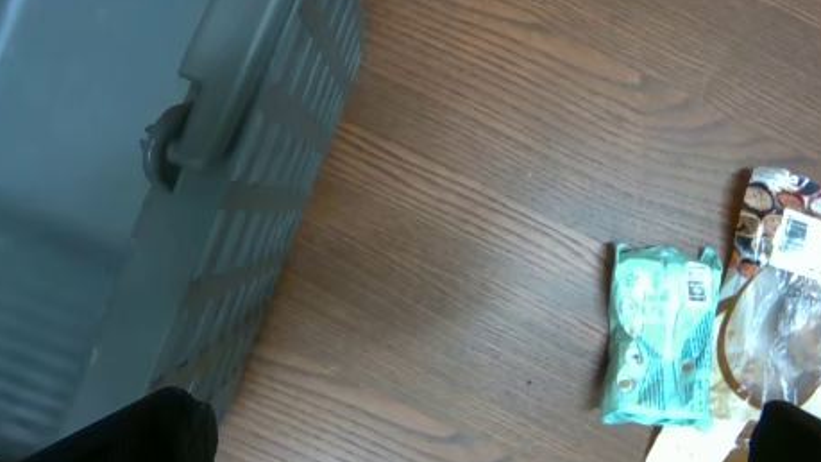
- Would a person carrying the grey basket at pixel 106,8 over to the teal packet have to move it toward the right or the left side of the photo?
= right
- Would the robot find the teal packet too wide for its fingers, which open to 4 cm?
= yes
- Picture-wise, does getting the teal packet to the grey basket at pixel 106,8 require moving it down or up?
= up
